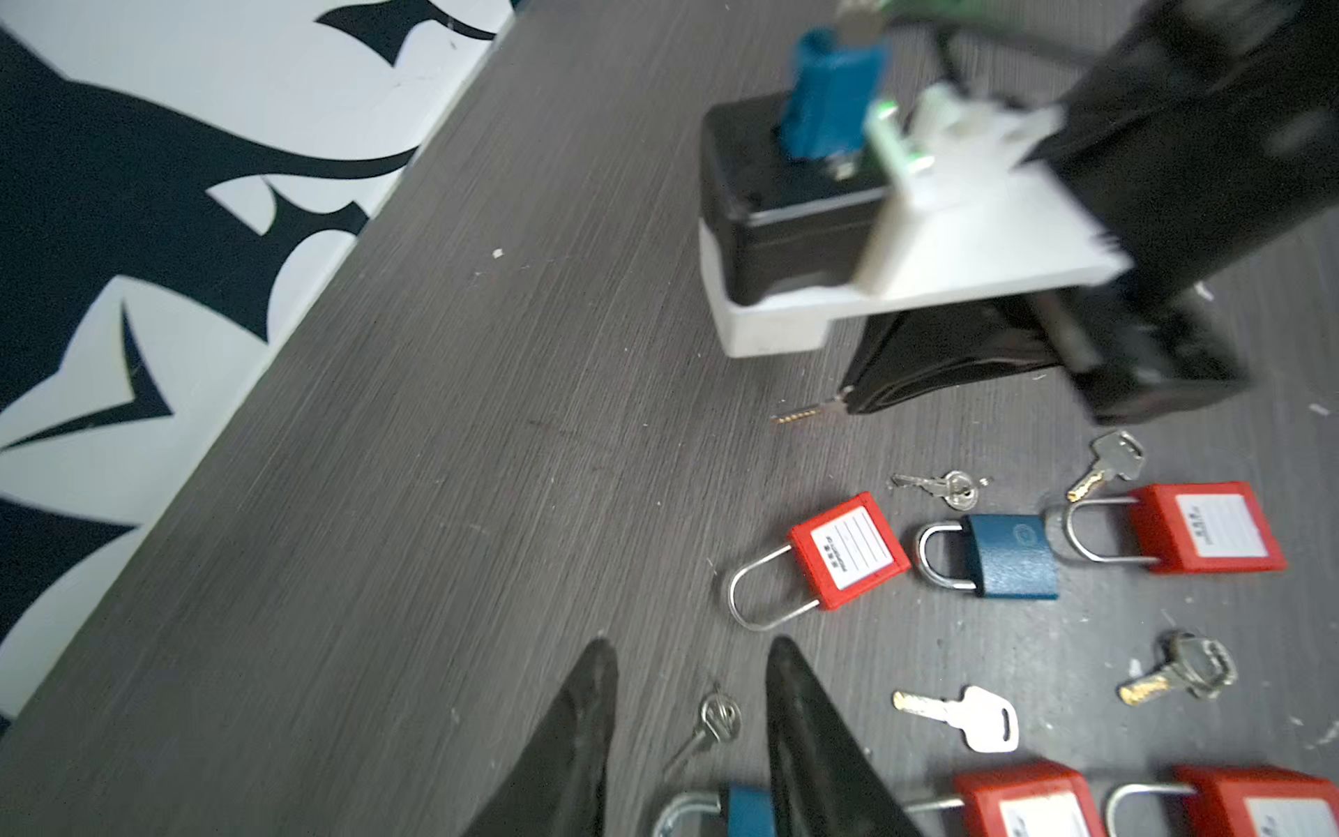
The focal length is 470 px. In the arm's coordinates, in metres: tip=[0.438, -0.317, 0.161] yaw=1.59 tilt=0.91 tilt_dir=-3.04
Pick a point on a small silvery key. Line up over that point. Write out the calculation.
Small silvery key: at (718, 710)
Going straight down, the gripper lands at: (715, 648)
Offset right in the picture ≈ 0.001 m
Offset up in the picture ≈ -0.025 m
Picture right, in the arm's axes = (cos(yaw), sin(yaw)) = (cos(1.59), sin(1.59)) = (-0.019, 1.000)
Picture up, in the arm's axes = (-sin(yaw), cos(yaw)) = (-1.000, -0.019)
Move = offset right · picture right + offset up · picture up = 0.001 · (-0.019, 1.000) + (-0.025) · (-1.000, -0.019) = (0.025, 0.001) m
Target = tip + move = (0.438, -0.317) + (0.025, 0.001) = (0.463, -0.316) m
Length of the move = √(0.025² + 0.001²) = 0.025 m
Lined up already (within 0.02 m)? 0.025 ≥ 0.02, so no
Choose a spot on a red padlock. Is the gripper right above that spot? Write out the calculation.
Red padlock: at (1201, 527)
Going straight down, the gripper lands at: (715, 648)
Offset right in the picture ≈ 0.233 m
Offset up in the picture ≈ 0.046 m
Picture right, in the arm's axes = (cos(yaw), sin(yaw)) = (cos(1.59), sin(1.59)) = (-0.019, 1.000)
Picture up, in the arm's axes = (-sin(yaw), cos(yaw)) = (-1.000, -0.019)
Move = offset right · picture right + offset up · picture up = 0.233 · (-0.019, 1.000) + 0.046 · (-1.000, -0.019) = (-0.050, 0.232) m
Target = tip + move = (0.438, -0.317) + (-0.050, 0.232) = (0.388, -0.085) m
Length of the move = √((-0.050)² + 0.232²) = 0.237 m
Lined up (within 0.02 m)? 0.237 ≥ 0.02, so no
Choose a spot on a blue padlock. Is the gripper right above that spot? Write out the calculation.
Blue padlock: at (1011, 559)
Going straight down, the gripper lands at: (715, 648)
Offset right in the picture ≈ 0.145 m
Offset up in the picture ≈ 0.034 m
Picture right, in the arm's axes = (cos(yaw), sin(yaw)) = (cos(1.59), sin(1.59)) = (-0.019, 1.000)
Picture up, in the arm's axes = (-sin(yaw), cos(yaw)) = (-1.000, -0.019)
Move = offset right · picture right + offset up · picture up = 0.145 · (-0.019, 1.000) + 0.034 · (-1.000, -0.019) = (-0.037, 0.144) m
Target = tip + move = (0.438, -0.317) + (-0.037, 0.144) = (0.401, -0.173) m
Length of the move = √((-0.037)² + 0.144²) = 0.149 m
Lined up (within 0.02 m)? 0.149 ≥ 0.02, so no
